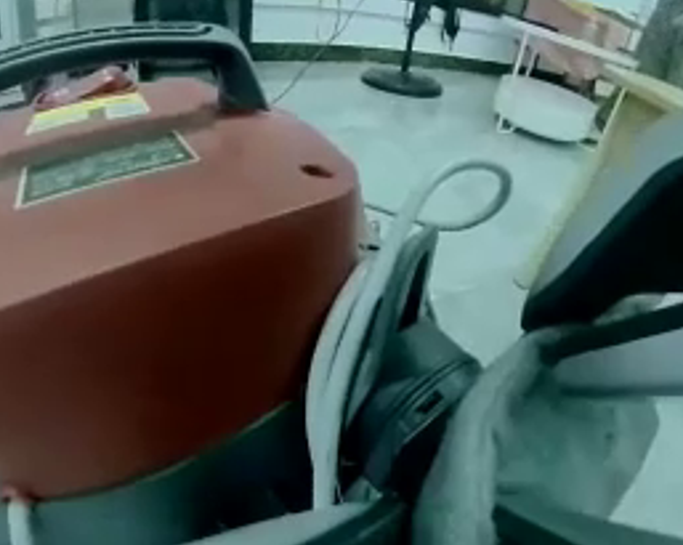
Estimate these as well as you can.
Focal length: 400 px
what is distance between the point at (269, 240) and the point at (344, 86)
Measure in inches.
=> 77.8 inches
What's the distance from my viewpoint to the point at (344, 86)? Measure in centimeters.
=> 187.4 centimeters
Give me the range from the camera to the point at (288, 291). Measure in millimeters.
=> 118 millimeters
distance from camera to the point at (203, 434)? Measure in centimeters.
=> 11.4 centimeters
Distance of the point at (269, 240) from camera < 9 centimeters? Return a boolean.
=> False
